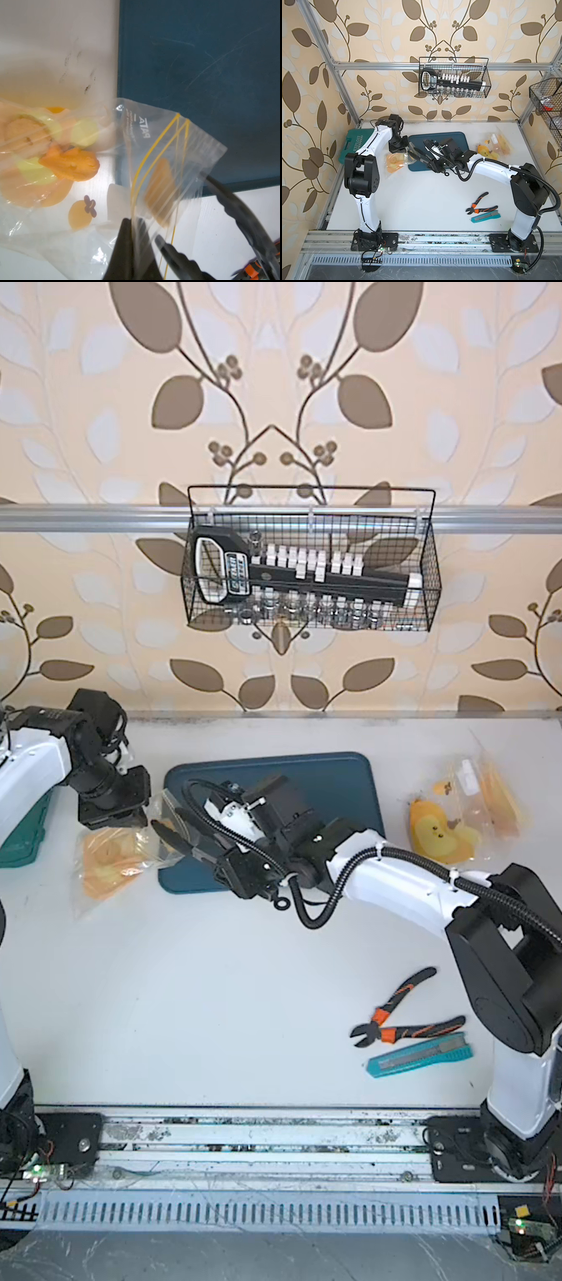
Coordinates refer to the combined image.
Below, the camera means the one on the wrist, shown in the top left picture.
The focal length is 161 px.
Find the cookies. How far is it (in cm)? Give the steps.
Location: (68, 164)
Edges: (66, 179), (71, 149)
Apparent span = √((71 - 66)² + (179 - 149)²) = 30 px
Real span ≈ 3.0 cm
Depth = focal length · real span / apparent span = 161 · 3.0 / 30 = 16.1 cm
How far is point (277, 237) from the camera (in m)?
0.362
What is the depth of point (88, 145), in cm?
17.3
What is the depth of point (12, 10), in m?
0.131
